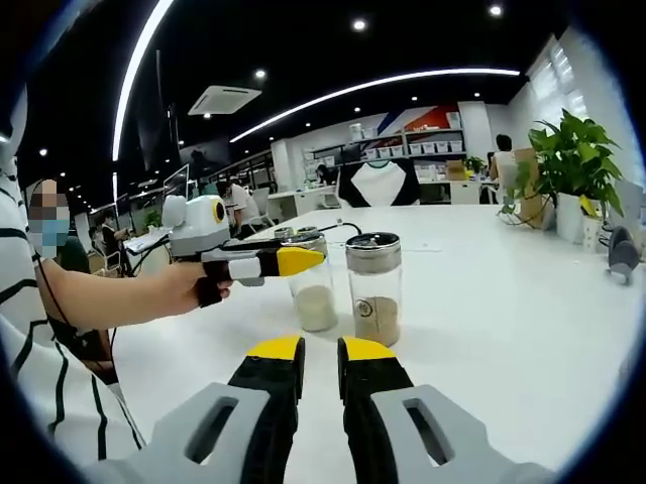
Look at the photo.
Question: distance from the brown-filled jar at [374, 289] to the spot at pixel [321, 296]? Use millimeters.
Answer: The actual distance between the brown-filled jar at [374, 289] and the spot at pixel [321, 296] is close to 77 millimetres.

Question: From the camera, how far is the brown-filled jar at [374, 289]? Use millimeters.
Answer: From the lens, the brown-filled jar at [374, 289] is about 189 millimetres away.

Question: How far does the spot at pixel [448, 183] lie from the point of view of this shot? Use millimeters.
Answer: In camera coordinates, the spot at pixel [448, 183] has a depth of 2321 millimetres.

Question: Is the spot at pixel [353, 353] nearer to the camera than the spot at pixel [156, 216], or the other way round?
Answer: Checking the spot at pixel [156, 216] against the spot at pixel [353, 353], the one with less depth is the spot at pixel [353, 353].

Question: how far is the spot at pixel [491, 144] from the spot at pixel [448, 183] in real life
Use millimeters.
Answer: The segment joining the spot at pixel [448, 183] and the spot at pixel [491, 144] has a length of 2716 millimetres.

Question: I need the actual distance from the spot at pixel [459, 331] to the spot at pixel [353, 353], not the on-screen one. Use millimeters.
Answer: The distance from the spot at pixel [459, 331] to the spot at pixel [353, 353] is 196 millimetres.

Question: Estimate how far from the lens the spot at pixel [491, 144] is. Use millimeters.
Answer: The distance from the camera to the spot at pixel [491, 144] comes out to 3224 millimetres.

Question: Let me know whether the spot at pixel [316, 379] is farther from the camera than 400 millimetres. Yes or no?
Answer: no

